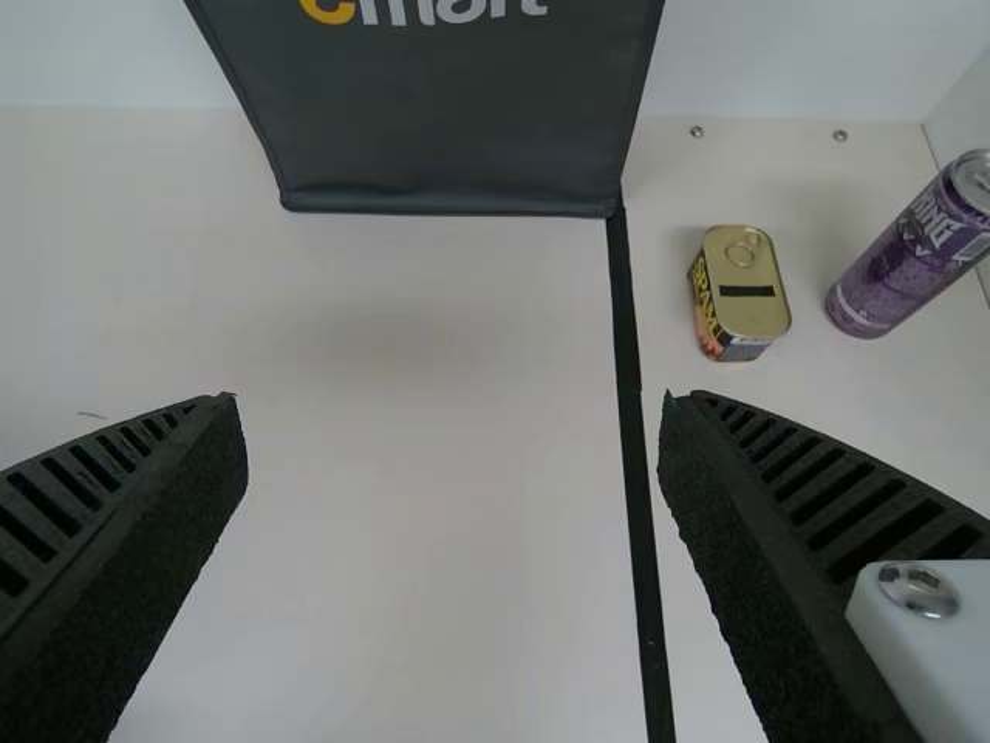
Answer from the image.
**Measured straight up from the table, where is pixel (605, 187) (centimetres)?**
Roughly 3.1 centimetres.

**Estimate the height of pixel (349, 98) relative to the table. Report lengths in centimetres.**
Roughly 11.7 centimetres.

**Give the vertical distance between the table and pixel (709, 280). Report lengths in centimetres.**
Roughly 4.0 centimetres.

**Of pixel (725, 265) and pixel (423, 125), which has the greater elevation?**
Pixel (423, 125).

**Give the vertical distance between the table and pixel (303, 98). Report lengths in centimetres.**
Roughly 11.6 centimetres.

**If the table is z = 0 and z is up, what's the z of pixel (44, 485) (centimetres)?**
Roughly 35.0 centimetres.

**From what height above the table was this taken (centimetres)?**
Roughly 43.1 centimetres.

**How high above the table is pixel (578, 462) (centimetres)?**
Roughly 0.0 centimetres.

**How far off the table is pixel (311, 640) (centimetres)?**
Roughly 0.0 centimetres.

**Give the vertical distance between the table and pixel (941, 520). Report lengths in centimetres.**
Roughly 35.6 centimetres.

